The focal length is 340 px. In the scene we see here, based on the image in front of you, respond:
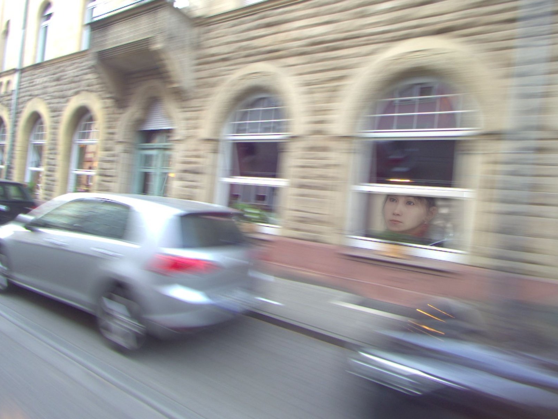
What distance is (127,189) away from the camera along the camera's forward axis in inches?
385

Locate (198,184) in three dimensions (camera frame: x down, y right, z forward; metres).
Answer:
(-0.54, -1.84, 8.00)

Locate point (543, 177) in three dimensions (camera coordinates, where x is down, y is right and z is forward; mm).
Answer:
(-410, 3555, 4484)

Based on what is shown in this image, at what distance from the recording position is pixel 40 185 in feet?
39.9

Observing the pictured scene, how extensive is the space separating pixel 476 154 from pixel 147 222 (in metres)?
4.57

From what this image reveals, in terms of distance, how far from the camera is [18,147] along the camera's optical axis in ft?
43.9

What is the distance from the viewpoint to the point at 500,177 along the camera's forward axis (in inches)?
188

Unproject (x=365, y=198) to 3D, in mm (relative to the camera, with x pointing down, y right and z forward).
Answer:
(-202, 1667, 6556)

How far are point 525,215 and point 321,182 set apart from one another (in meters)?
3.19

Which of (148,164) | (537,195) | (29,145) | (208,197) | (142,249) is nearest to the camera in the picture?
(142,249)

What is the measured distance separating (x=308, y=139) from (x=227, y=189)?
104 inches

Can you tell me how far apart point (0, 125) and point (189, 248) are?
1653 centimetres

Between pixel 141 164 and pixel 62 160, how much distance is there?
11.6ft

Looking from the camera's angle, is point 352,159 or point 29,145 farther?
point 29,145

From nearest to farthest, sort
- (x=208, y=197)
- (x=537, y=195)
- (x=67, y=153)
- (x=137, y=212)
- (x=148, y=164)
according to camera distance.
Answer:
(x=137, y=212), (x=537, y=195), (x=208, y=197), (x=148, y=164), (x=67, y=153)

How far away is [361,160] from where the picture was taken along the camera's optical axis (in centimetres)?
632

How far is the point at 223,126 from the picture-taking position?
799cm

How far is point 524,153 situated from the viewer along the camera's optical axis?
181 inches

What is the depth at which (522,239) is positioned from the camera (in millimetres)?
4584

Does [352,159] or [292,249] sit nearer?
[352,159]

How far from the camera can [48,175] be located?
1190 cm

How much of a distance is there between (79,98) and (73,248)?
9140 millimetres

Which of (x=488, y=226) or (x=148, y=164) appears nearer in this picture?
(x=488, y=226)
